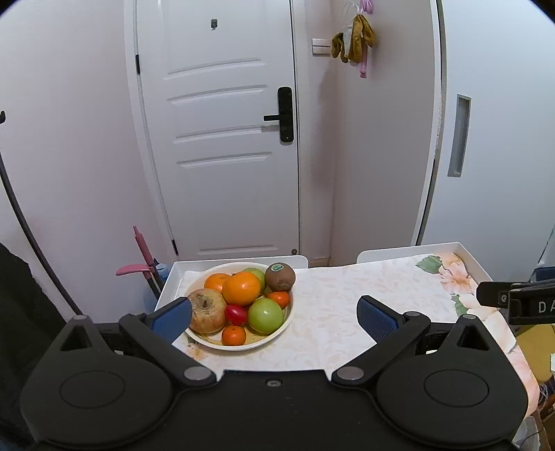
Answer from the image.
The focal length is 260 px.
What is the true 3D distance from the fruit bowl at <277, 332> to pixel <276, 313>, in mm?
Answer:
30 mm
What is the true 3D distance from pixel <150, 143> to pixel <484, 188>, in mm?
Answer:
1430 mm
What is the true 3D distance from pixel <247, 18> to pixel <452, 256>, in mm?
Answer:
1255 mm
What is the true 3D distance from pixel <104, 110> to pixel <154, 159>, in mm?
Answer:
435 mm
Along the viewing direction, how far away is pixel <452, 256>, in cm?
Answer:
50.5 cm
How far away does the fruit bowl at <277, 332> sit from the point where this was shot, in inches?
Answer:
14.1 in
